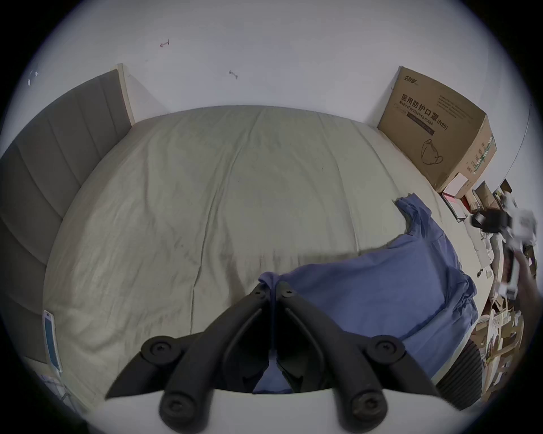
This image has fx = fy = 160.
Quick one: depth of point x=235, y=155?
15.3 inches
Which is nearest the camera out of point x=305, y=325 and point x=258, y=112?
Point x=305, y=325
Which is further off, point x=217, y=119 or point x=366, y=223?
Point x=217, y=119
Along the viewing direction, how far away is point x=285, y=86?
24.8 inches
What distance is point x=269, y=104 from the camera at?
27.6 inches
How far is point x=269, y=104 away from point x=235, y=155?
21.0 inches
If you measured straight from point x=366, y=223 to point x=305, y=325 with a ruler, what would you get?
12.0 inches
